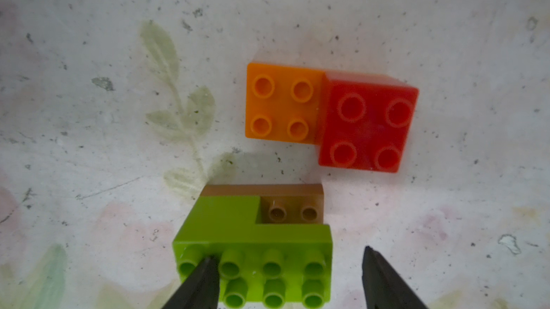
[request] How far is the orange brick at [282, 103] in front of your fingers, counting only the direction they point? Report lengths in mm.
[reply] 34 mm
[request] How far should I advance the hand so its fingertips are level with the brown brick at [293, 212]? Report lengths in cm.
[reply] 2.6 cm
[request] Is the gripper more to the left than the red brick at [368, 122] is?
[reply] yes
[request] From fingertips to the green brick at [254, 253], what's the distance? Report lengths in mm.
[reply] 16 mm
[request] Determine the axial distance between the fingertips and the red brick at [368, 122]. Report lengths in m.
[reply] 0.014 m
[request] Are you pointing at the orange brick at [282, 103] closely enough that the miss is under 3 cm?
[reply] no
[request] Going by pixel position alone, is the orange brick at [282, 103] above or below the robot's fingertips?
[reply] above
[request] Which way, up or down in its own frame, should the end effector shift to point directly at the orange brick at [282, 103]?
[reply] up
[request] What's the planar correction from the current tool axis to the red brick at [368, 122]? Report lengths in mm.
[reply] 27 mm to the right, then 53 mm up
